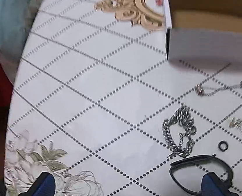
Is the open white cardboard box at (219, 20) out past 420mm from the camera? no
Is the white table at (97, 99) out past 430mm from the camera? no
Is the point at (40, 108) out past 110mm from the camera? yes
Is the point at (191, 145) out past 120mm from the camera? yes
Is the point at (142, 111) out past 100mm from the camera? yes
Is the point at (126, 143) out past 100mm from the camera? yes
